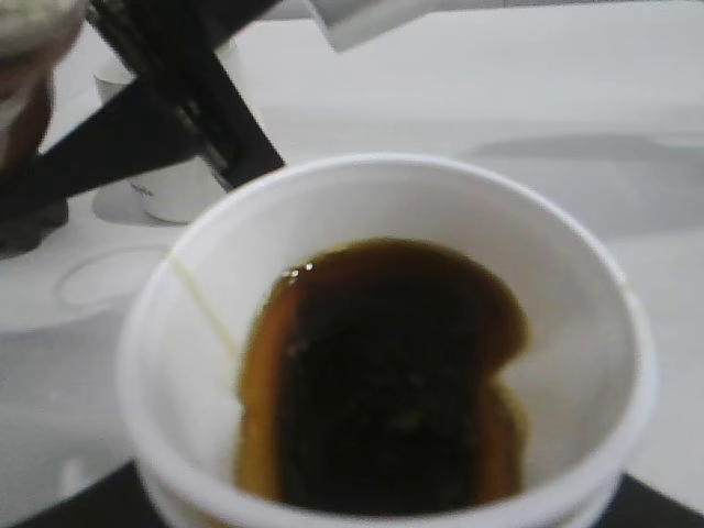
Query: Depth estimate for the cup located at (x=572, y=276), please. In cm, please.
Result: About 8.8 cm from the camera.
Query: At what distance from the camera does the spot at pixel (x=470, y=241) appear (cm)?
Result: It's 10.5 cm away.
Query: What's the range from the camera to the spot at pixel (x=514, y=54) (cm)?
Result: Close to 49.0 cm.
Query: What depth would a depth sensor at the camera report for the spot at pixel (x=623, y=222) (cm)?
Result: Estimated at 28.8 cm.
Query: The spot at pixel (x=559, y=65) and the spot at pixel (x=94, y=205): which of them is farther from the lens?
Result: The spot at pixel (x=559, y=65) is farther.
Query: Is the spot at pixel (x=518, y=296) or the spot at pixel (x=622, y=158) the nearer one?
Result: The spot at pixel (x=518, y=296), it seems.
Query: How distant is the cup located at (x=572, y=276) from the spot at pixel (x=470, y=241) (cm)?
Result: It comes to 2.2 cm.
